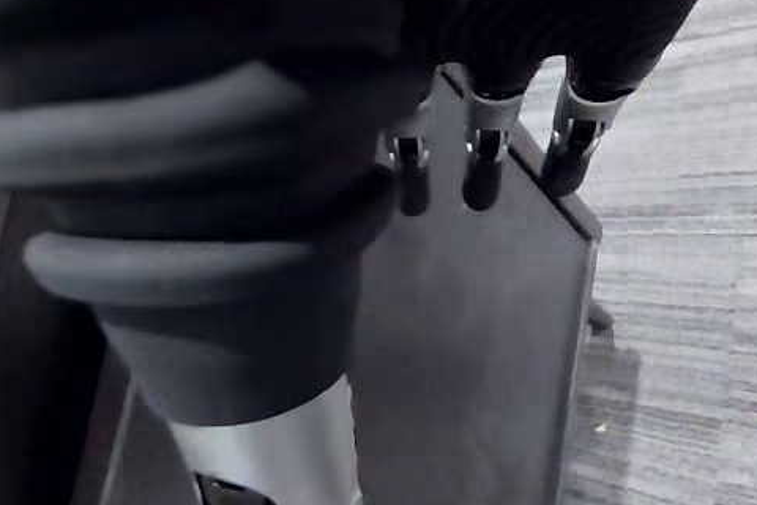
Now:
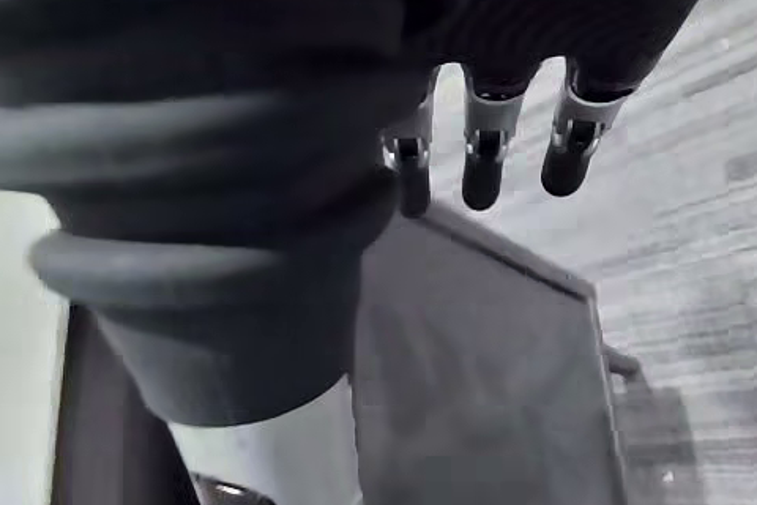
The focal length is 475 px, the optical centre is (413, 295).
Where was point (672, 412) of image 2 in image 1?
[627, 372]
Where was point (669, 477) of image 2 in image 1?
[602, 428]
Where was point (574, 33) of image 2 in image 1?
on the gripper
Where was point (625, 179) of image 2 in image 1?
[664, 128]
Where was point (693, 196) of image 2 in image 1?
[726, 166]
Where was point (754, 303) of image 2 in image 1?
[744, 291]
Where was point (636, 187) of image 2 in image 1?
[672, 139]
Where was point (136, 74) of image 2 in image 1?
on the gripper
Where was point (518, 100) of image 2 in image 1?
on the gripper
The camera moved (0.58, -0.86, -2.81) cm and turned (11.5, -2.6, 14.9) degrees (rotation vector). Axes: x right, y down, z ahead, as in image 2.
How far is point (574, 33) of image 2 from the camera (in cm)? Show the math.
In image 1: it moves with the camera, so can't triangulate
Estimated depth ≈ 7.3 cm
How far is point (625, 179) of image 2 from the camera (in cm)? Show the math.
In image 1: (664, 128)
Lens distortion: small
With the camera's turn undone = (664, 128) rotated by (-11.5, 2.6, -14.9) degrees = (638, 168)
Disparity in x = 638 - 625 = 13 px
Pixels from centre = 638 - 413 = 225 px
Depth = (focal length · move right - pixels from centre · move ahead) / disparity = (475 · 0.58 - 225 · (-2.81)) / 13 = (275.5 - (-632.25)) / 13 = 907.75 / 13 = 69.8 cm
